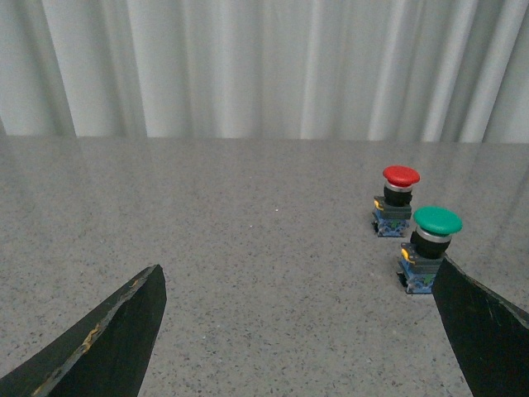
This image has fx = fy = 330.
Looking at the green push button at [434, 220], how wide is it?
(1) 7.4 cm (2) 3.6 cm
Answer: (2) 3.6 cm
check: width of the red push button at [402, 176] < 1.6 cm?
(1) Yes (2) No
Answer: (2) No
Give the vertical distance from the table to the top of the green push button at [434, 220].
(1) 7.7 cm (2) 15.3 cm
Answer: (1) 7.7 cm
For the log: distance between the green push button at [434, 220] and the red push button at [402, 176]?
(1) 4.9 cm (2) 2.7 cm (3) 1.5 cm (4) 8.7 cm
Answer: (4) 8.7 cm
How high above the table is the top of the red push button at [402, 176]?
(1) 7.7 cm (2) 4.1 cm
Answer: (1) 7.7 cm
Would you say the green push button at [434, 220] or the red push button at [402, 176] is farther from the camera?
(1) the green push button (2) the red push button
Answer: (2) the red push button
